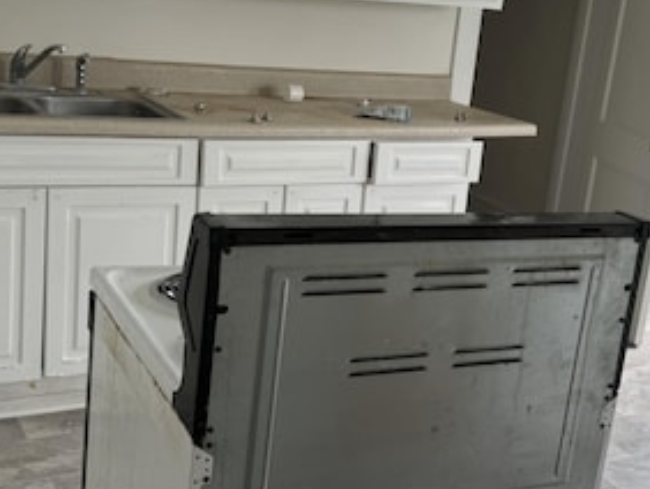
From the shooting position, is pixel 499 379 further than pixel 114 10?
No

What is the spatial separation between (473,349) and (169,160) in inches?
73.0

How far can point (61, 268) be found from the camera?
310 centimetres

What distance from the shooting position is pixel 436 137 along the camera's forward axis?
3553mm

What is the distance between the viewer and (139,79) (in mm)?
3618

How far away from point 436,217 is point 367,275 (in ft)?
0.44

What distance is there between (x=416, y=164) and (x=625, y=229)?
208 cm

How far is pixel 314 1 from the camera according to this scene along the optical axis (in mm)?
3840

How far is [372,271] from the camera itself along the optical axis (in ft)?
4.39

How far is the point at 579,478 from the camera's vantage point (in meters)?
1.63

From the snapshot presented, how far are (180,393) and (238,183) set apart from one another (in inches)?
76.5

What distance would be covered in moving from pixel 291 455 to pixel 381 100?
2.78 meters

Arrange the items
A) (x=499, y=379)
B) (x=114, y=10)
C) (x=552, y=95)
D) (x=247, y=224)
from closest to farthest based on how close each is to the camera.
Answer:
1. (x=247, y=224)
2. (x=499, y=379)
3. (x=114, y=10)
4. (x=552, y=95)

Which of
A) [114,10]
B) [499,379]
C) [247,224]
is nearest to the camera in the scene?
[247,224]

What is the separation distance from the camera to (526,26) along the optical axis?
216 inches

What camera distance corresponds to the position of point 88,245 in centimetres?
310

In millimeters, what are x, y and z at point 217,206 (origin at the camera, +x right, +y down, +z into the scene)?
(-327, -118, 3228)

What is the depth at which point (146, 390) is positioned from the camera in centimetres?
153

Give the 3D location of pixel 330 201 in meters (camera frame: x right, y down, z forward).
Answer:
(0.02, -0.14, 3.41)

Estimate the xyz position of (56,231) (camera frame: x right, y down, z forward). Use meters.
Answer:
(-0.77, -0.04, 3.05)

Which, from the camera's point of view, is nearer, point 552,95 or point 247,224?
point 247,224

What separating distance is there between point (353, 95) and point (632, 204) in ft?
4.17
